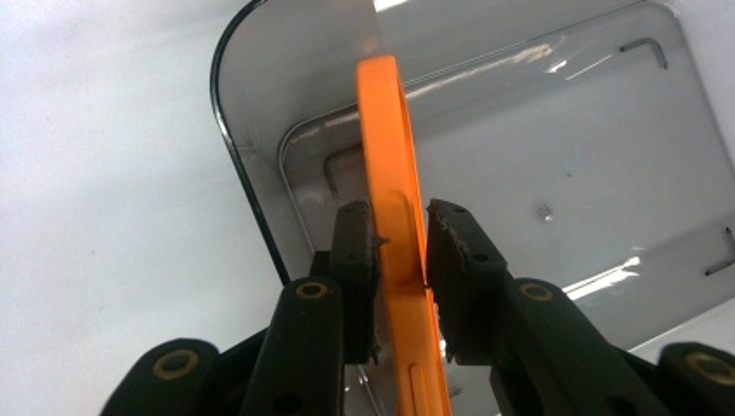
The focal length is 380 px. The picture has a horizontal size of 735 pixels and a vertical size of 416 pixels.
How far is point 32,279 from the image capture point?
16.3 centimetres

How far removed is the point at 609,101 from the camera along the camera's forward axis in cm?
19.4

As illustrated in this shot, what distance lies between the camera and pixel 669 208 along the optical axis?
0.645 feet

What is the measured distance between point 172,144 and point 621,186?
0.728 ft

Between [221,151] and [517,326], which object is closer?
[517,326]

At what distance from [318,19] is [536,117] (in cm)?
11.7

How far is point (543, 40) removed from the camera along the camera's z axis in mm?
190

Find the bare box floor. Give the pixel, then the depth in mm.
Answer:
[562,148], 190 mm

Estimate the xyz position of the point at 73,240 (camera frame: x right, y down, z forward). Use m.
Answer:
(-0.130, 0.014, 0.165)

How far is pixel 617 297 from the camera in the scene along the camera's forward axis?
0.19 metres

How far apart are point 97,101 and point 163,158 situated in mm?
38

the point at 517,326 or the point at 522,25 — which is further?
the point at 522,25

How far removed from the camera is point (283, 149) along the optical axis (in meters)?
0.17

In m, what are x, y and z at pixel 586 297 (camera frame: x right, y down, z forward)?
(0.112, 0.045, 0.191)

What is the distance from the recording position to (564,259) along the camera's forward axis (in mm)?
189

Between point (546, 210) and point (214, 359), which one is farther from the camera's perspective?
point (546, 210)

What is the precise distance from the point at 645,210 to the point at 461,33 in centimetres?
13.2

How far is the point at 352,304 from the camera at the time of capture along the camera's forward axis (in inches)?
3.00
